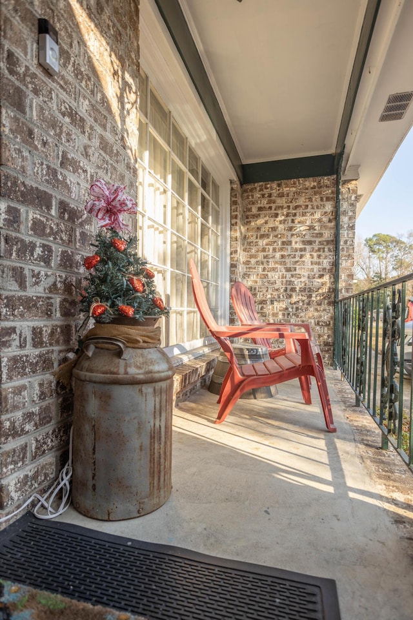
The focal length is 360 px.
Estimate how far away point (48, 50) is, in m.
1.261
